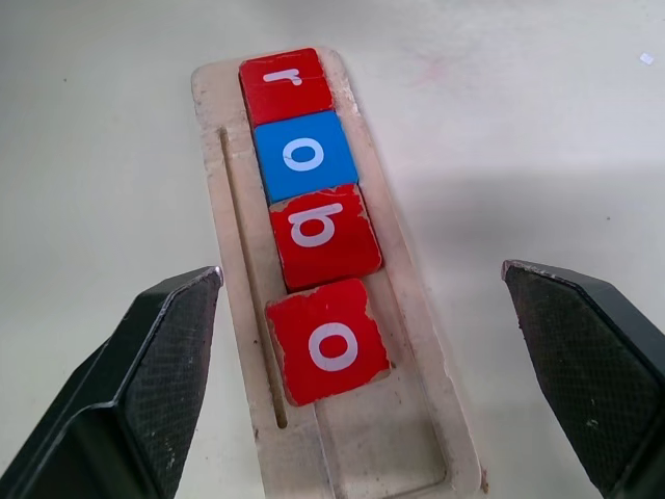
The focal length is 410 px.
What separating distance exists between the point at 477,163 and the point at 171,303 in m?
0.12

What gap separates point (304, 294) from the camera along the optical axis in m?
0.12

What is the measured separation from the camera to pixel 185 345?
3.03 inches

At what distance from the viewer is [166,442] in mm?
67

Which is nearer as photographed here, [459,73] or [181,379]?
[181,379]

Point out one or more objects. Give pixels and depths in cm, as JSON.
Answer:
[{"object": "wooden tray", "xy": [387, 450], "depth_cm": 11.3}]

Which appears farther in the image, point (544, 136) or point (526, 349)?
point (544, 136)

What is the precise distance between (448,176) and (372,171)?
2.8 centimetres

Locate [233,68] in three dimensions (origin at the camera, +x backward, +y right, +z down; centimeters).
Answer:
(-16.5, -3.8, -7.4)

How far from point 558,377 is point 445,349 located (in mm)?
45

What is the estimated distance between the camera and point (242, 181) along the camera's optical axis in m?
0.15

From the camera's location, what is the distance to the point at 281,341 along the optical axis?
0.375ft

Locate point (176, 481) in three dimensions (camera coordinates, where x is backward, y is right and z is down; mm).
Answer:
(-70, -26, 40)

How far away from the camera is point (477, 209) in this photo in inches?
5.63

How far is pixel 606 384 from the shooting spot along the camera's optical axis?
0.07m

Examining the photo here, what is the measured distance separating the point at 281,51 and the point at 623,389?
165mm

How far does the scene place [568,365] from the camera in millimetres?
76

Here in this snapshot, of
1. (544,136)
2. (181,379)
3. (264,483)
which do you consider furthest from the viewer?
(544,136)
